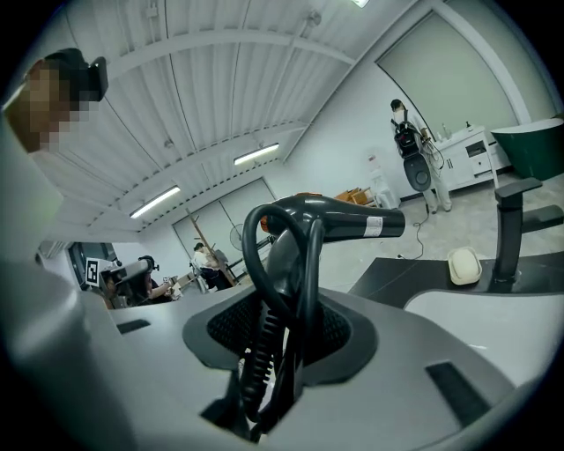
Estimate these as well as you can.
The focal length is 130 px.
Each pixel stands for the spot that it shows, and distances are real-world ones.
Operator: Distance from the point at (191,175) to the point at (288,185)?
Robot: approximately 314.4 centimeters
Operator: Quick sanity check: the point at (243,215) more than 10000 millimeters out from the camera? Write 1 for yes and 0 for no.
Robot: 0
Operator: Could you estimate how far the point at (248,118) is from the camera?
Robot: approximately 205.0 centimeters
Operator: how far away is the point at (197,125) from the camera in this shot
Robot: approximately 155.8 centimeters
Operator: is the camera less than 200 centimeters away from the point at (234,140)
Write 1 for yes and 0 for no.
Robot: 0
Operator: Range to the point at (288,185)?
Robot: approximately 475.7 centimeters
